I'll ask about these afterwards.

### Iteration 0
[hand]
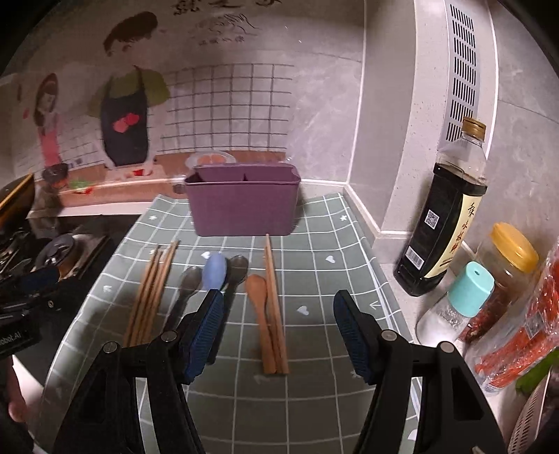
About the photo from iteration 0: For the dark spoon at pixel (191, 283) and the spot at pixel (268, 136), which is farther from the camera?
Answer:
The spot at pixel (268, 136)

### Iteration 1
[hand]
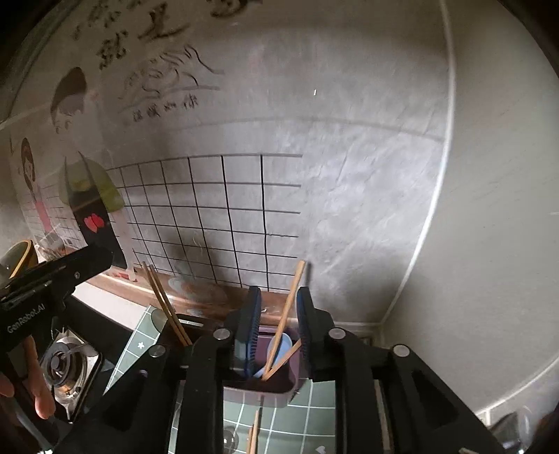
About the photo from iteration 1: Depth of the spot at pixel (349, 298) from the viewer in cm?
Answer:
28.6 centimeters
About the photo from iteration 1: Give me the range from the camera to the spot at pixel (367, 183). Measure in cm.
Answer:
19.2 centimeters
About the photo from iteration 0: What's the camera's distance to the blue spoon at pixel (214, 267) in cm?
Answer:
28.8 centimeters
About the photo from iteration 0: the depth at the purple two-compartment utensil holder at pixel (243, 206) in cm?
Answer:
34.5 centimeters
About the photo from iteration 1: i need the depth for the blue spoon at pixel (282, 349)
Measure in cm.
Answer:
24.0 centimeters
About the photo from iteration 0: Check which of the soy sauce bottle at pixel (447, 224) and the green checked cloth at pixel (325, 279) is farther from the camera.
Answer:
The green checked cloth
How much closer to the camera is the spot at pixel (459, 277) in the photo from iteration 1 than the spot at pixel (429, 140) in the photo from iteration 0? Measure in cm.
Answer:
9.5 centimeters
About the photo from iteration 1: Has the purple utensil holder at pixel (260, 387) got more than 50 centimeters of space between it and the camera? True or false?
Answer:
False
